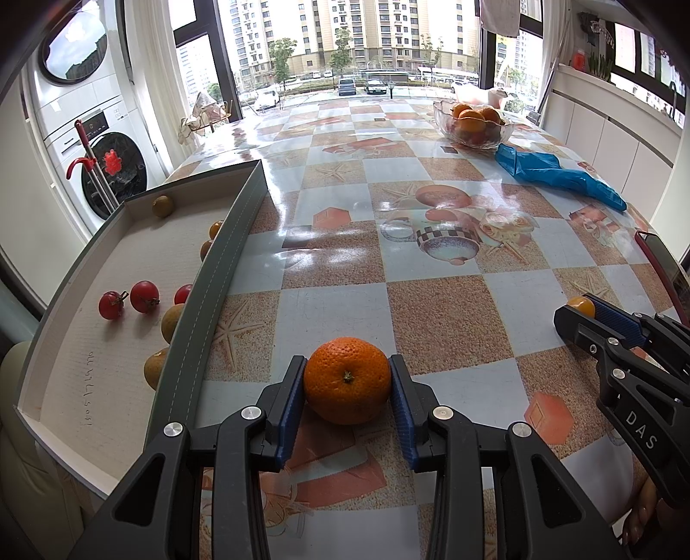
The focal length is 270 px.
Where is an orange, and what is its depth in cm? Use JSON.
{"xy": [346, 372], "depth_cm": 9.8}
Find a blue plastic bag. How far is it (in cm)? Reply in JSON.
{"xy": [537, 168], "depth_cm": 24.7}
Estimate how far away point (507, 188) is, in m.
0.23
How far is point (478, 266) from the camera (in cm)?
16.7
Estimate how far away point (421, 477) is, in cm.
9.1
